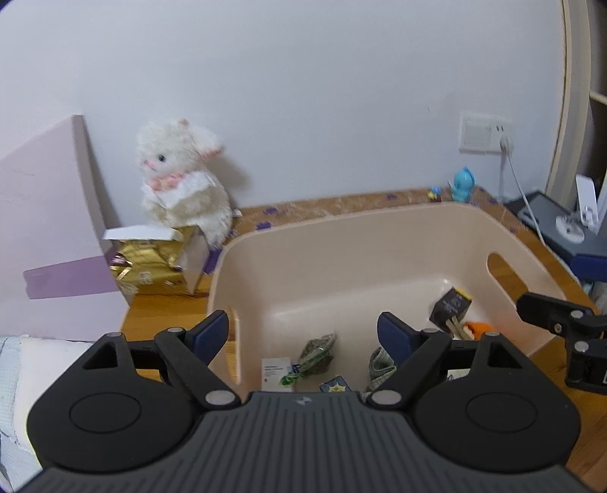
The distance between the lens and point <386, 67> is 43.7 cm.
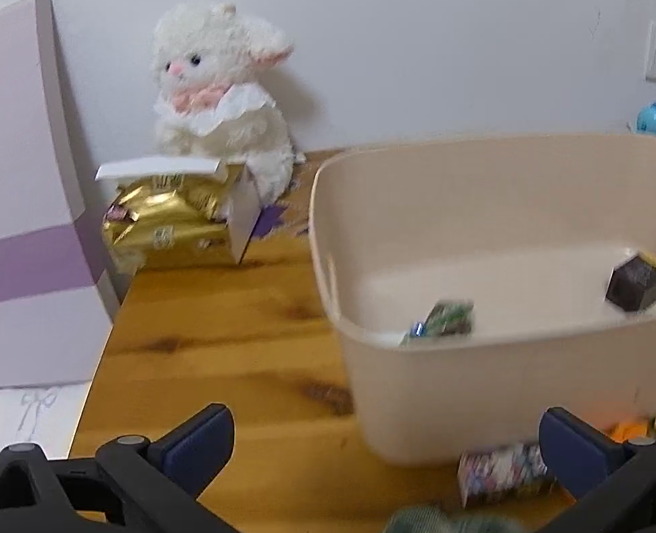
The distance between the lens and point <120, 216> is 46.8 cm.
